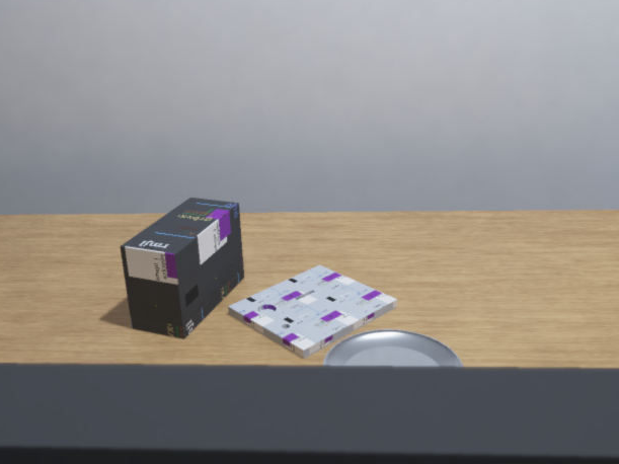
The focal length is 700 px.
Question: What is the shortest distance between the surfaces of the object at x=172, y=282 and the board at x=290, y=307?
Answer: 0.8 inches

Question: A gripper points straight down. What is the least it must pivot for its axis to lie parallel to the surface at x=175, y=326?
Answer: 0 deg

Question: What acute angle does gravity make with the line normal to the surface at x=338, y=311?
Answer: 0 deg

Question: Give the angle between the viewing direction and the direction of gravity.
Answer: 66 deg

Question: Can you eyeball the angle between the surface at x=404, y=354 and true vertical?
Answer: 90 deg

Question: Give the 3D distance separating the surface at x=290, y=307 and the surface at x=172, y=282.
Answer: 5.5 inches

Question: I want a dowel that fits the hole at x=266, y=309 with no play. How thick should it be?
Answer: 0.9 inches

